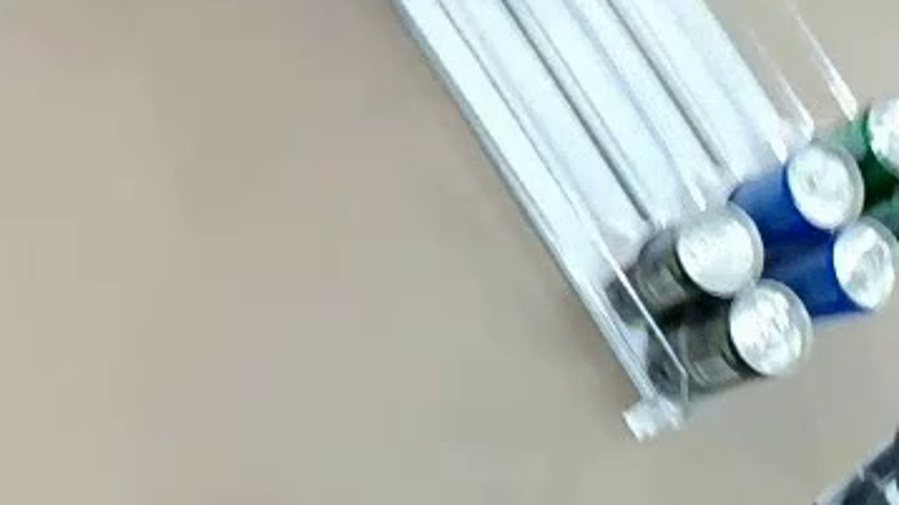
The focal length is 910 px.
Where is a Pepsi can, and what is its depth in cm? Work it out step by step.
Position in the image: (852, 272)
Edges: (825, 245), (860, 311)
Size in the image = √((860 − 825)² + (311 − 245)²) = 75 px
Physical size ≈ 4.3 cm
Distance = focal length × physical size / size in the image = 910 × 4.3 / 75 = 52.2 cm
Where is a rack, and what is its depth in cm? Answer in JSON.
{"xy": [601, 84], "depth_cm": 61.8}
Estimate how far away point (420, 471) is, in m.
0.538
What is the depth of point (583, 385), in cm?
58.2
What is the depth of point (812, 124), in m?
0.680
